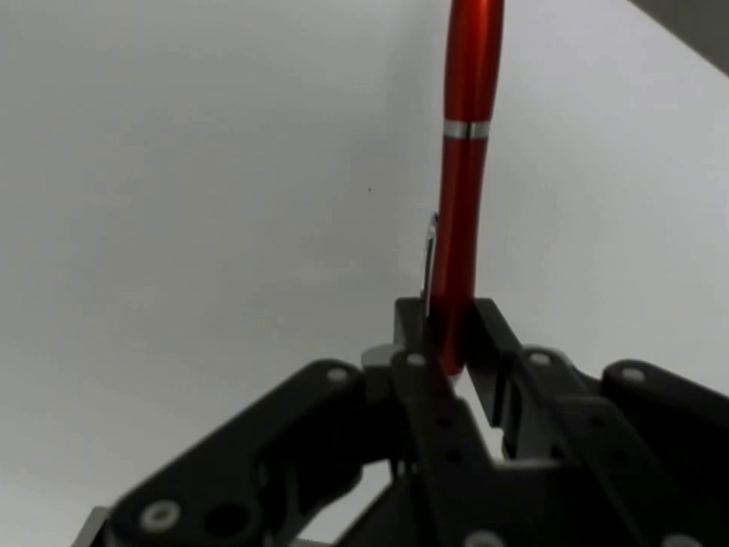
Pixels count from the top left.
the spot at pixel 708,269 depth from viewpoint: 26.0 centimeters
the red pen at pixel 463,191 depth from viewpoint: 15.6 centimeters
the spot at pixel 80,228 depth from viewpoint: 19.7 centimeters
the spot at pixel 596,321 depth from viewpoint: 27.2 centimeters
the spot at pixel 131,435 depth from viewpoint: 27.2 centimeters
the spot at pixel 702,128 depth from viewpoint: 21.2 centimeters
